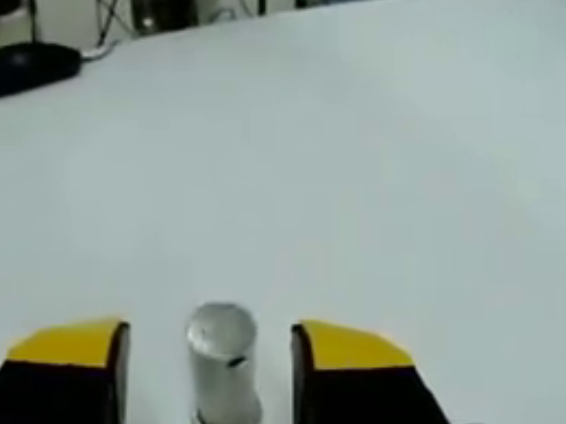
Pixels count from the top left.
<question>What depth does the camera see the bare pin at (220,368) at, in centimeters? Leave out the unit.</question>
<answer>12.0</answer>
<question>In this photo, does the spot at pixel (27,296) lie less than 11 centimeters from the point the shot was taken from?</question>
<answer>No</answer>
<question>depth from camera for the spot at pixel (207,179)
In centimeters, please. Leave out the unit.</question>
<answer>27.4</answer>
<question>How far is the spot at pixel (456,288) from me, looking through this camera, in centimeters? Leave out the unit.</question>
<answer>21.7</answer>
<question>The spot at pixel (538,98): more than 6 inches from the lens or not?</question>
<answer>Yes</answer>
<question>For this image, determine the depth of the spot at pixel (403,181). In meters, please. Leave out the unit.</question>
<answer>0.279</answer>
